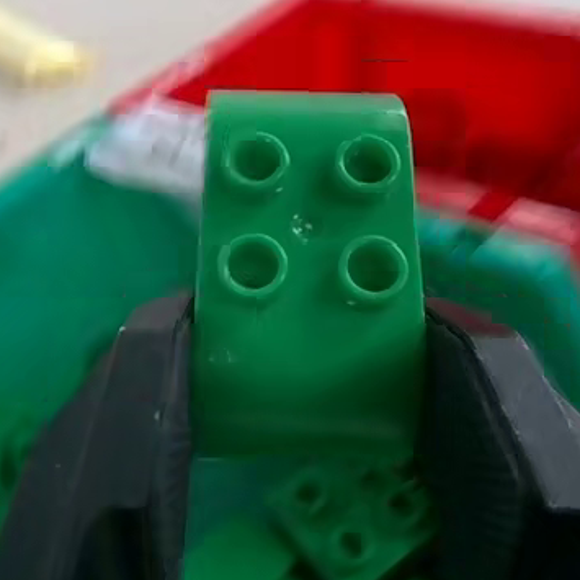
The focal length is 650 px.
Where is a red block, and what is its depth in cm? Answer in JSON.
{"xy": [571, 131], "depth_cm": 22.6}
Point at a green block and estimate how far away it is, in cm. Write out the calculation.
Position in the image: (309, 296)
Edge pixels: (306, 453), (314, 96)
Size in the image = √((314 - 306)² + (453 - 96)²) = 357 px
Actual size ≈ 5.1 cm
Depth = focal length · actual size / size in the image = 650 · 5.1 / 357 = 9.3 cm
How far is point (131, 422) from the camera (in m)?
0.064
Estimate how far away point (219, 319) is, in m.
0.085
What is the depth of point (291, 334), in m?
0.084
